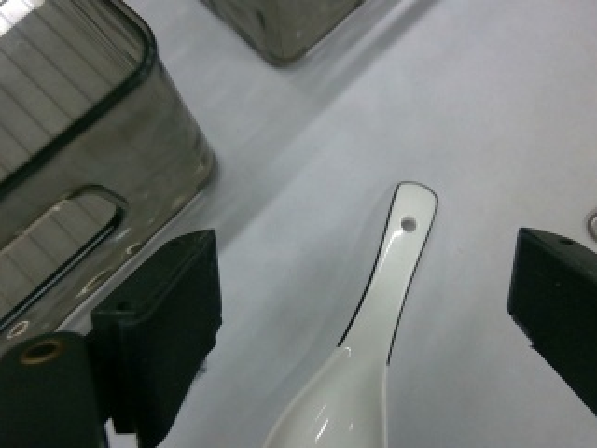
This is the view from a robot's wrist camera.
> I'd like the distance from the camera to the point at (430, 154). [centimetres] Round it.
16
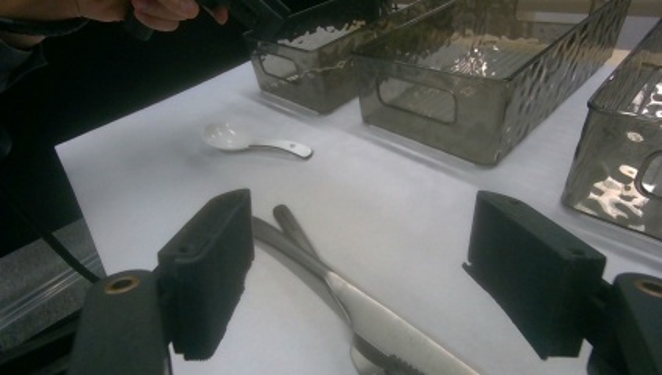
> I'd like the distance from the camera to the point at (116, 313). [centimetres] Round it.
6
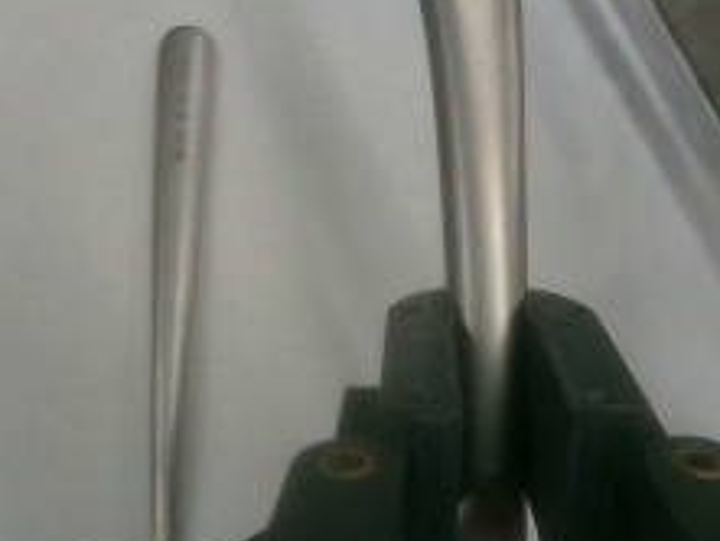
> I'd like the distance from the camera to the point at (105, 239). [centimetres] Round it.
17
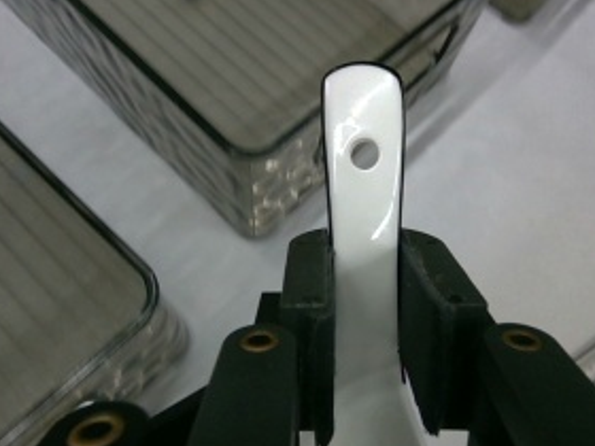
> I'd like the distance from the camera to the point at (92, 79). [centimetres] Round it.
21
